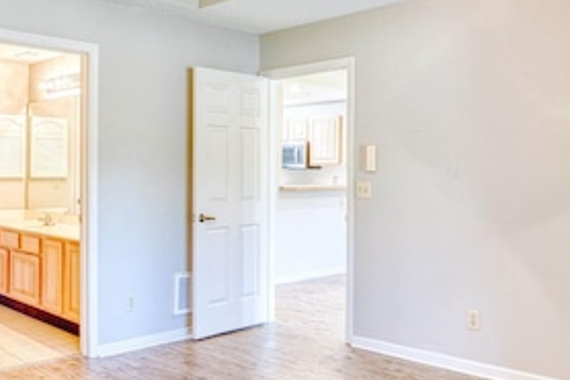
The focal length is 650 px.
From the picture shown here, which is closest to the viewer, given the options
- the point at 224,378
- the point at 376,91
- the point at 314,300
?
the point at 224,378

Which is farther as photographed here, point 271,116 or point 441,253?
point 271,116

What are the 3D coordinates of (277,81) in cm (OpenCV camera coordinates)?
(-8, -91, 548)

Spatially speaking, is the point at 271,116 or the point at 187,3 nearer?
the point at 187,3

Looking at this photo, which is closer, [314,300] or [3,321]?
[3,321]

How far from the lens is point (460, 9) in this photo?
4.29 meters

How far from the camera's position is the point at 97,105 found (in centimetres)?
425

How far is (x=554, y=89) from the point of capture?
396 cm

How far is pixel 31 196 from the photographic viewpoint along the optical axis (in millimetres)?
6483

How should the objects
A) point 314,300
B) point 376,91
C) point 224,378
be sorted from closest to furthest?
1. point 224,378
2. point 376,91
3. point 314,300

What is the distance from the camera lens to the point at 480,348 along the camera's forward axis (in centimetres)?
427

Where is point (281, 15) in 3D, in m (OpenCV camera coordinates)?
(-0.04, -1.27, 4.76)

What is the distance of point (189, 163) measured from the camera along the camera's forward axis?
483cm

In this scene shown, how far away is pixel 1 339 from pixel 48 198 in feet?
7.40

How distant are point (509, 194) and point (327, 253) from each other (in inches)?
156

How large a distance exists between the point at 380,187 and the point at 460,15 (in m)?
1.24

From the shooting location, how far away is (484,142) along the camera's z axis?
423cm

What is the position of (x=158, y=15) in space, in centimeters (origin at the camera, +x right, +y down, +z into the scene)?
(-91, -125, 459)

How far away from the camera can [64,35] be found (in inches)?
159

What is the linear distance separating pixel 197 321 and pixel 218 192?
3.21ft

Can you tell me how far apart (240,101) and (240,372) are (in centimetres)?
210

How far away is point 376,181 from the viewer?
4.71m

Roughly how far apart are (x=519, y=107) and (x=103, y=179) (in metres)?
2.65
